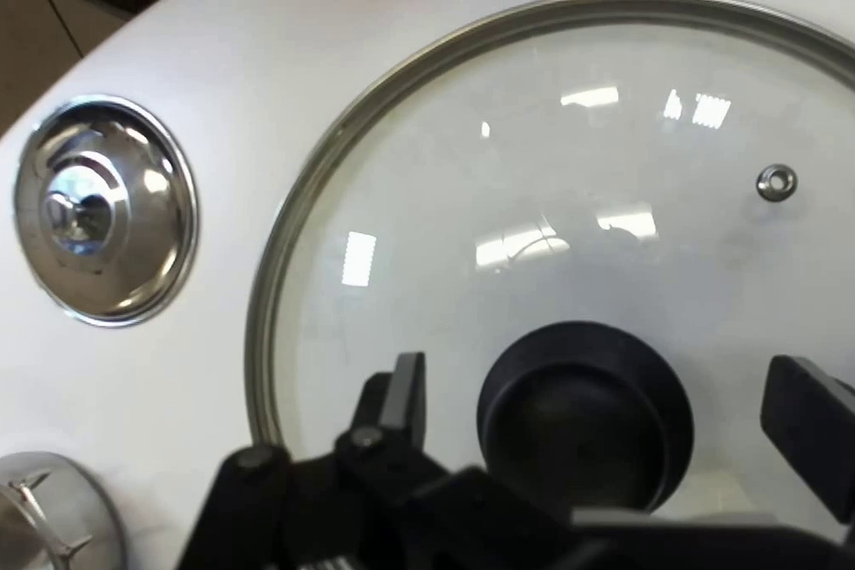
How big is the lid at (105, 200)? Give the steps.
Actual size: about 9.6 cm
Opposite edges: (105, 95), (105, 325)
Size in pixels = 325 - 95 = 230 px
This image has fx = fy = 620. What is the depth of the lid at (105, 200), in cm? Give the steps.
Depth = focal length * actual size / size in pixels = 620 * 9.6 / 230 = 25.9 cm
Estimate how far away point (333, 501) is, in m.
0.111
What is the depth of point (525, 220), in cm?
21.6
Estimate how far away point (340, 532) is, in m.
0.113
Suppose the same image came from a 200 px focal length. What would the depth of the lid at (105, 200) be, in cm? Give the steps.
Depth = focal length * actual size / size in pixels = 200 * 9.6 / 230 = 8.3 cm
